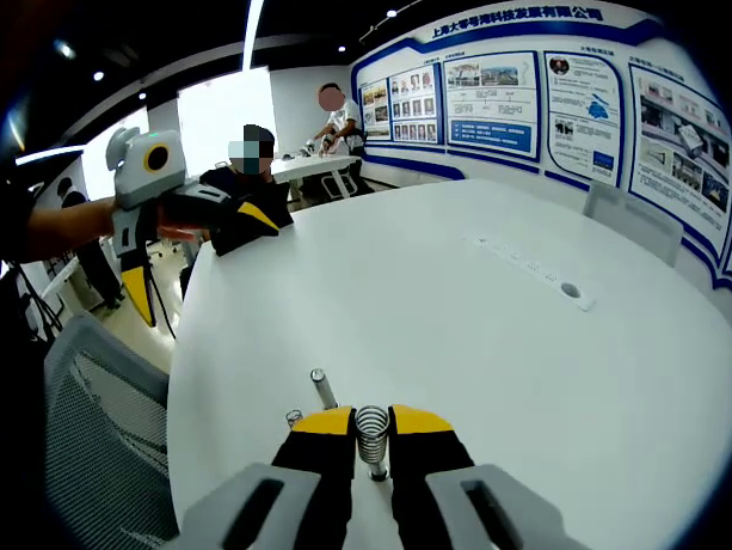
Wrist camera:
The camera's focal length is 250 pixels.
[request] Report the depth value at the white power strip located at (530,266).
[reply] 15.2 inches
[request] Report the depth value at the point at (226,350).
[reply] 11.2 inches
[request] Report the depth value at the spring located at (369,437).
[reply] 3.7 inches
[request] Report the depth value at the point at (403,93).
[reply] 110.1 inches
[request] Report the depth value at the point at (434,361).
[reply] 9.8 inches
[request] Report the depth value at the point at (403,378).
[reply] 9.2 inches
